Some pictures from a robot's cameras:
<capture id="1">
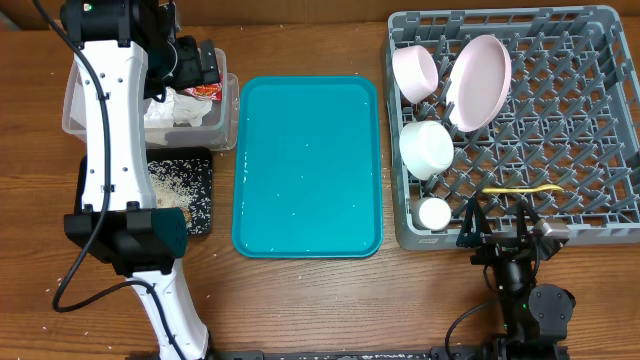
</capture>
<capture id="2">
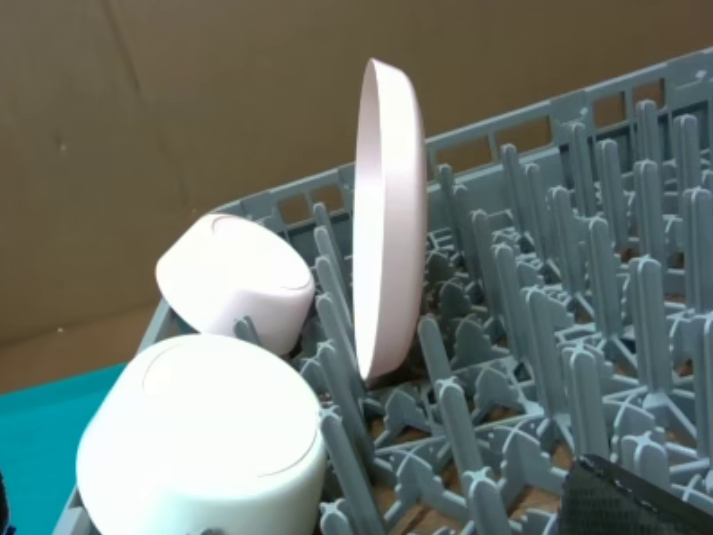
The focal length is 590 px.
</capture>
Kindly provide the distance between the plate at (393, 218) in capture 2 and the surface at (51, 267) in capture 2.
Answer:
roughly 50.9cm
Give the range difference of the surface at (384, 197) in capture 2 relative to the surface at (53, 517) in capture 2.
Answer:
roughly -10.5cm
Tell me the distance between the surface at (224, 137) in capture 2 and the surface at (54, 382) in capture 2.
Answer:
roughly 28.5cm
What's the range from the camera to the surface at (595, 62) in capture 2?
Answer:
roughly 57.0cm
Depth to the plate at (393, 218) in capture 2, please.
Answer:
roughly 26.7cm
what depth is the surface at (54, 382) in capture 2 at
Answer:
roughly 50.5cm
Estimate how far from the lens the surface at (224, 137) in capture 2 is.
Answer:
roughly 57.4cm
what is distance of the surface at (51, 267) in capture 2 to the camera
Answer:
roughly 62.4cm
